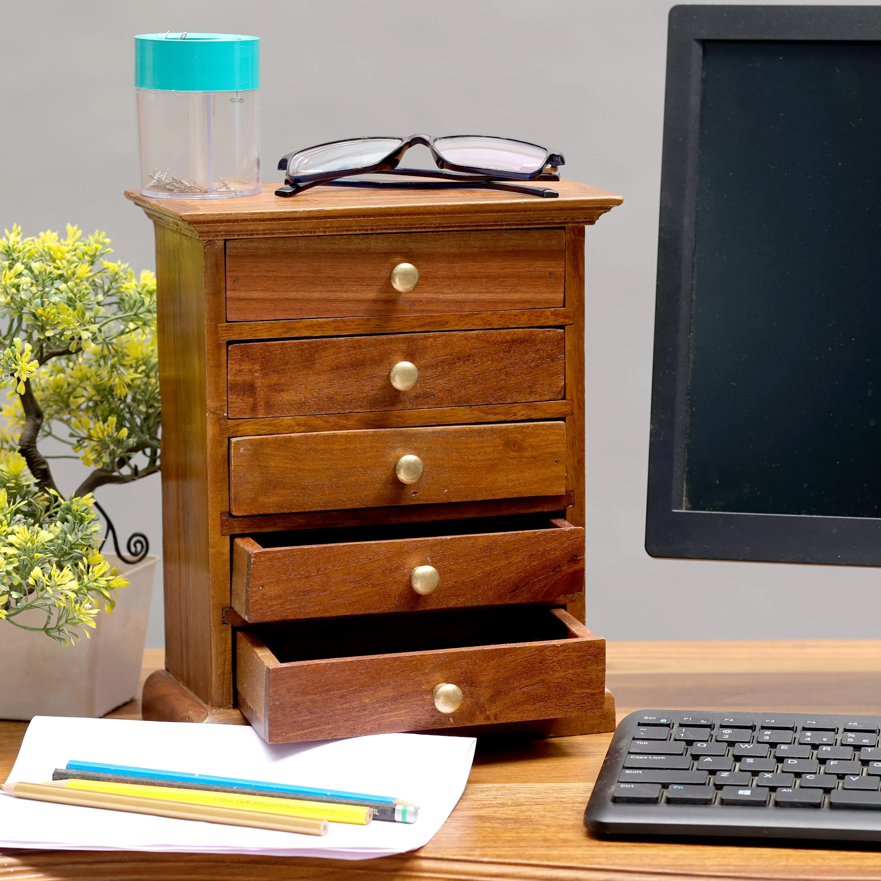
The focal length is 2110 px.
- How far is the yellow pencil at (229, 801) from the teal plastic lid at (196, 62)?
- Somewhere around 364mm.
- Quick check: width of the clear plastic container?
- Around 60mm, I'd say.
- Between the yellow pencil at (229, 801) and the eyeglasses, which is further from where the shot was taken?
- The eyeglasses is further.
- What's the overall length of the eyeglasses?
- Probably 144mm.
